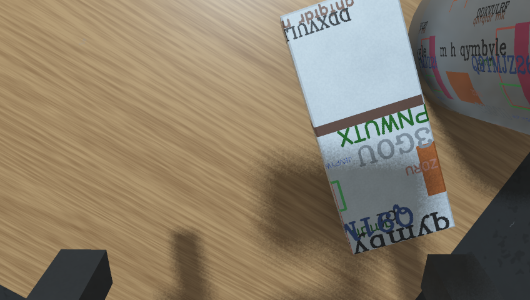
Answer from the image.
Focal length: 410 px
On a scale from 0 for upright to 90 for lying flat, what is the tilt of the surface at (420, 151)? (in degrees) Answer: 90
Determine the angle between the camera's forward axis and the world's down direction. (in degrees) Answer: 13
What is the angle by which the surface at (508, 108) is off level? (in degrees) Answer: 90
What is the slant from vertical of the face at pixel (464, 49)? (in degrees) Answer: 0
